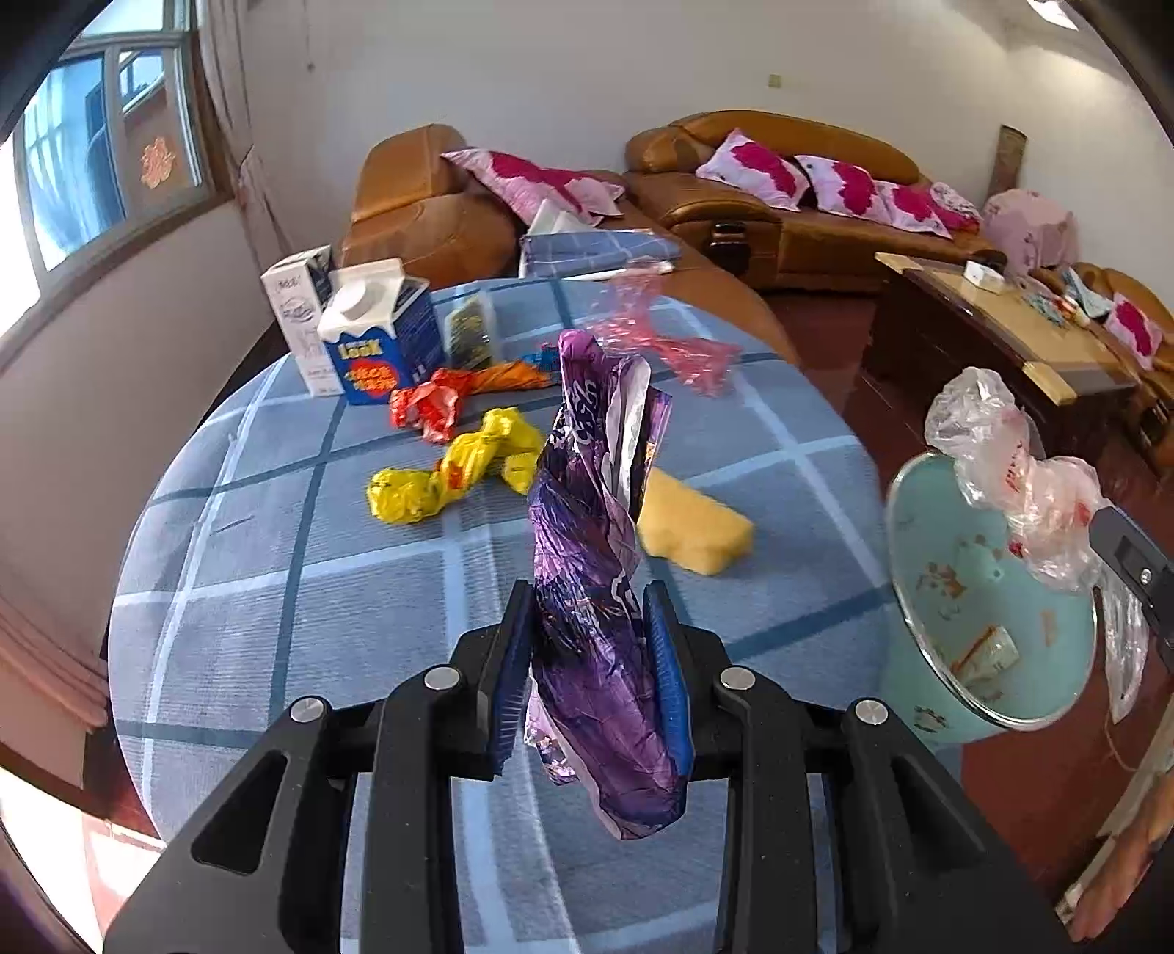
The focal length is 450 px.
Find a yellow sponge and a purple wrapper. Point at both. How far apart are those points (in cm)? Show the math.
Yellow sponge: pixel (682, 525), depth ≈ 20.4 cm
Purple wrapper: pixel (593, 664), depth ≈ 10.1 cm
Offset across the image ≈ 4.8 cm
Depth offset = 20.4 - 10.1 = 10.3 cm
Total distance = sqrt(offset across the image^2 + depth offset^2) = sqrt(4.8^2 + 10.3^2) = 11.4 cm
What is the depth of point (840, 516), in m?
0.22
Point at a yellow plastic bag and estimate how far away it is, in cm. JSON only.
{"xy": [397, 494], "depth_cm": 23.4}
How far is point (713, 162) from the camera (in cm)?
167.0
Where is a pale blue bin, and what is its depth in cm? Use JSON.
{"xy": [943, 541], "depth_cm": 32.2}
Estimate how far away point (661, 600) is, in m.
0.11
